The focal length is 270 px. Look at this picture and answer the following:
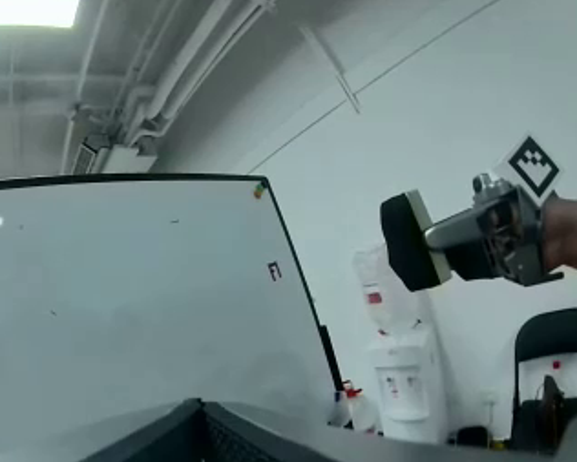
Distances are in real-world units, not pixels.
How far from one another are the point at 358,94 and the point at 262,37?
98.0cm

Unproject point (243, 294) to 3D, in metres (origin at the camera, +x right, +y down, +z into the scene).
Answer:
(-0.118, 0.176, 0.745)

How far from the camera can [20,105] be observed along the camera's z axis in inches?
61.83

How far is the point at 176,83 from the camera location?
1.769m

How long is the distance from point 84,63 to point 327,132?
1.625 m

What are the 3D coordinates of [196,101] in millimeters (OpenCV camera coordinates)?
(-833, -1306, 2530)

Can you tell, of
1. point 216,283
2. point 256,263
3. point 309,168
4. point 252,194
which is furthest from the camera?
point 309,168

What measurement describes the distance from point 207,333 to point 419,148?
139.8 cm

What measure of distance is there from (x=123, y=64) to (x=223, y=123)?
3.792 ft

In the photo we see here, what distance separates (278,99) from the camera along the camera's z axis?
6.544ft

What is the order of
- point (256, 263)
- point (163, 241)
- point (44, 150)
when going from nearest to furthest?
point (163, 241) → point (256, 263) → point (44, 150)

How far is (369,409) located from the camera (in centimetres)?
158.2

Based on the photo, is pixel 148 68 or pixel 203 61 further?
pixel 148 68

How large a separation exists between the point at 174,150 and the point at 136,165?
471 mm

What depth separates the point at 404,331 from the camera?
1.398m

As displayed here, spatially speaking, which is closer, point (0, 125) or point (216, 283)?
point (216, 283)

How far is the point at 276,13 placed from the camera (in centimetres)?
187.5

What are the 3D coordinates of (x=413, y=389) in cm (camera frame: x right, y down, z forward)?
(67.8, 76.5, 130.3)

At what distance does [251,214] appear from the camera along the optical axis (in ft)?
2.959

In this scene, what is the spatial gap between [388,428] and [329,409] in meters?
0.808

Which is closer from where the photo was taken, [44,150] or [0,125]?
[0,125]

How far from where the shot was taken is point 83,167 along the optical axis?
2.272 m

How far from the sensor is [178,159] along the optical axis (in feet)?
9.256
